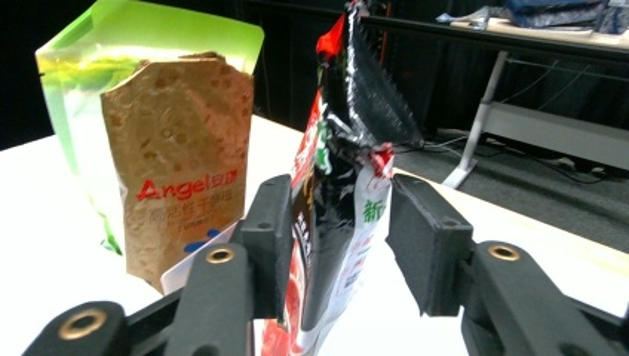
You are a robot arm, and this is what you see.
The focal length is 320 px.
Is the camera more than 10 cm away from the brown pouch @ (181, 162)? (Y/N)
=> Y.
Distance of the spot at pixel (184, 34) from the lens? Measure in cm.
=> Approximately 25 cm.
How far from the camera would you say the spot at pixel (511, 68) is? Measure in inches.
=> Approximately 62 in.
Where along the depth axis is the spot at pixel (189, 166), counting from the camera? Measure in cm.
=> Approximately 20 cm.
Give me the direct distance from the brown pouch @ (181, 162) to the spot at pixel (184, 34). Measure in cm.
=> Approximately 12 cm.
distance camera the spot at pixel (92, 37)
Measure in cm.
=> Approximately 22 cm.
